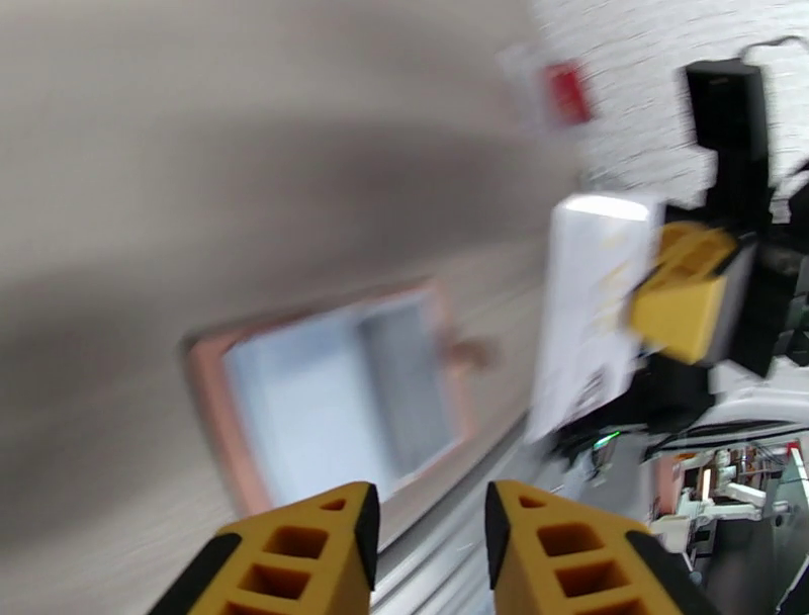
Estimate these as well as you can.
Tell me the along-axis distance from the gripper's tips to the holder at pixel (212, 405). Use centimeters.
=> Something like 5.5 cm.
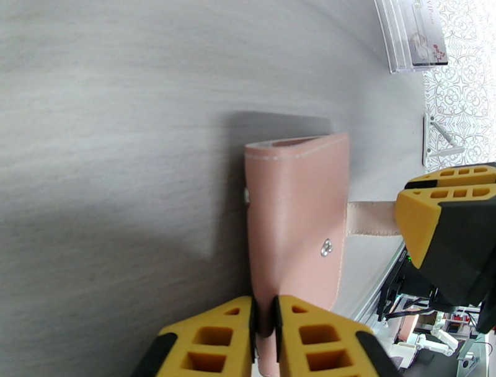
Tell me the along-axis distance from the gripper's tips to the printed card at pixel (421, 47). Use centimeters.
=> Something like 21.1 cm.
